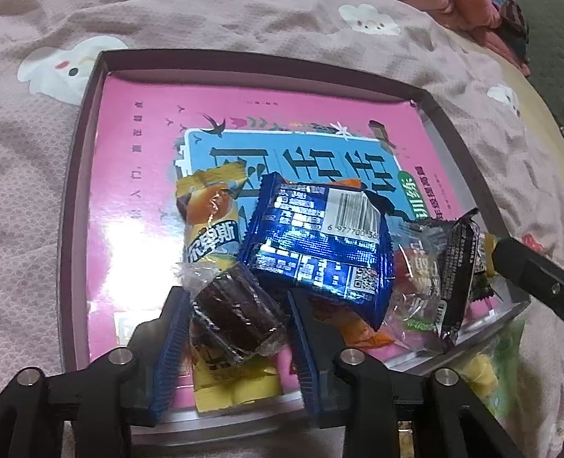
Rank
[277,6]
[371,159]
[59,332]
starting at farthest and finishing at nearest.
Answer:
1. [277,6]
2. [371,159]
3. [59,332]

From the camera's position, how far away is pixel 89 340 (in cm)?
11.7

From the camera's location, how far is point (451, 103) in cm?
30.8

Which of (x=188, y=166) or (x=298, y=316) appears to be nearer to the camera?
(x=298, y=316)

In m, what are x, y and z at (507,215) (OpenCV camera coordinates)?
(0.246, -0.011, 0.280)

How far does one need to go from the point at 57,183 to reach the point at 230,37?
196 mm

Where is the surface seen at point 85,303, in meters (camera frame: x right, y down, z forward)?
(-0.089, 0.036, 0.123)

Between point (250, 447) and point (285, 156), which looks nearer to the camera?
point (250, 447)

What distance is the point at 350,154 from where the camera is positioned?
230mm

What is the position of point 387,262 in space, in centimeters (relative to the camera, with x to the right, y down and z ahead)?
(4.6, 1.5, 13.2)

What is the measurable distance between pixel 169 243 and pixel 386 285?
107mm

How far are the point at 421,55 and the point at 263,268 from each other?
40.5cm

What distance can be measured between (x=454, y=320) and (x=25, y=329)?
0.734ft

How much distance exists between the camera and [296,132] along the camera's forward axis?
222 millimetres

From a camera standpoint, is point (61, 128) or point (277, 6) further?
point (277, 6)

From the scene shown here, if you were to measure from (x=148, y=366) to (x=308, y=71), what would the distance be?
0.783 ft

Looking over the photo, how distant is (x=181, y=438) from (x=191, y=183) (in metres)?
0.119

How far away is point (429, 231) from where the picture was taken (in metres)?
0.182

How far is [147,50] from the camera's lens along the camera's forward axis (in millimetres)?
178

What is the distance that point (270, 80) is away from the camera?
232 millimetres

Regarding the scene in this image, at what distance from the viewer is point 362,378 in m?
0.074

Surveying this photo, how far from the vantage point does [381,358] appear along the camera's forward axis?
0.159 meters

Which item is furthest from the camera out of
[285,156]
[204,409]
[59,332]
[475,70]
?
[475,70]
